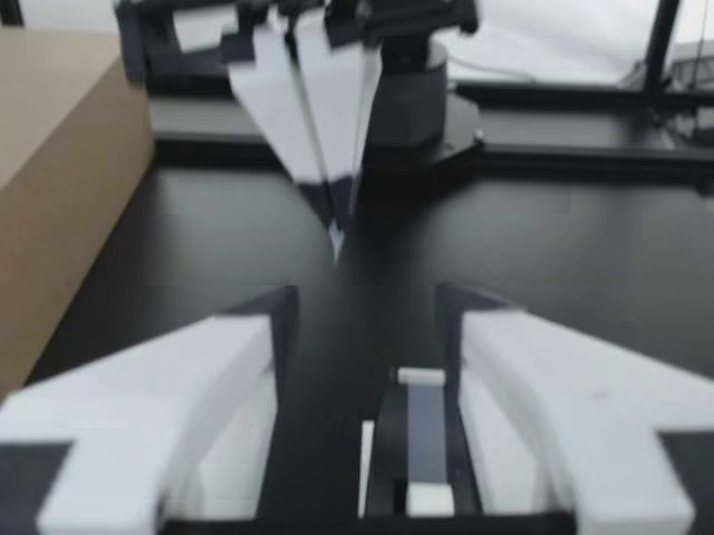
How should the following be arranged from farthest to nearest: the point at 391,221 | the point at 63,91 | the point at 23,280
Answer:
1. the point at 391,221
2. the point at 63,91
3. the point at 23,280

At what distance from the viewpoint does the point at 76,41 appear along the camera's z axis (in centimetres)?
60.8

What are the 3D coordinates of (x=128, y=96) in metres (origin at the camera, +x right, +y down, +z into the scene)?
(-0.218, -0.147, 0.620)

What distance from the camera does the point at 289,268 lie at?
0.562 meters

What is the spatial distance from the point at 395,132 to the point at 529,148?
136 mm

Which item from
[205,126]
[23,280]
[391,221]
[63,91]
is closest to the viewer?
[23,280]

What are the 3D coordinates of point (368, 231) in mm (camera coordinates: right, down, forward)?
(-9, -28, 607)

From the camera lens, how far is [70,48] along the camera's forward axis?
594mm

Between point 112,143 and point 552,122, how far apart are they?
45.8cm

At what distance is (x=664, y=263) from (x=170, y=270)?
1.299 ft

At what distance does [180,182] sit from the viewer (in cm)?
66.4

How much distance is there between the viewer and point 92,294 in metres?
0.528

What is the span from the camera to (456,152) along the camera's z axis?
675mm

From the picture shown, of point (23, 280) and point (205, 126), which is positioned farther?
point (205, 126)

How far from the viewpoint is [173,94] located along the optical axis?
820 millimetres

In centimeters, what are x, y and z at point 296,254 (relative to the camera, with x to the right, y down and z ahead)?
(-6.7, -0.7, 57.7)

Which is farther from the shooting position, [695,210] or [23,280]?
[695,210]

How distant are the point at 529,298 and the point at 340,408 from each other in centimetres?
17.7

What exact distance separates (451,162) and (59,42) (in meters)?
0.360

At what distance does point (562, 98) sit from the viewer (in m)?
0.821

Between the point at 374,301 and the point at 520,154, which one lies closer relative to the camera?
the point at 374,301

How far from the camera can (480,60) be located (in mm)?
897

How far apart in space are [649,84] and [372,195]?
39.1 centimetres
